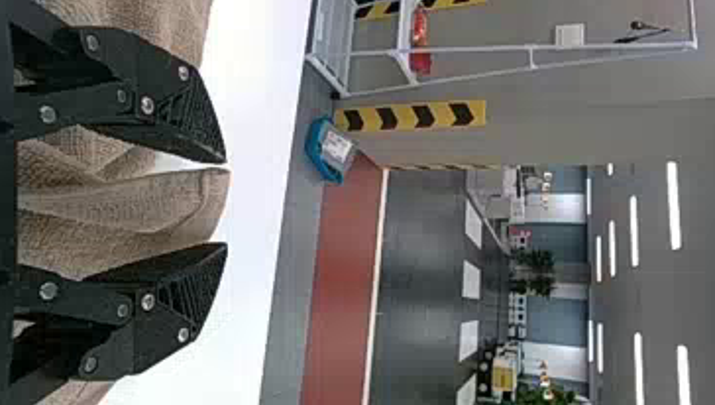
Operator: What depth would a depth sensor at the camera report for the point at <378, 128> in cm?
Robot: 223 cm
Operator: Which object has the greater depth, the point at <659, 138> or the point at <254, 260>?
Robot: the point at <659, 138>
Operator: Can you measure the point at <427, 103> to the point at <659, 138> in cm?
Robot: 114 cm
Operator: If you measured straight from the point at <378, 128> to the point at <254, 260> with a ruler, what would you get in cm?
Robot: 191 cm
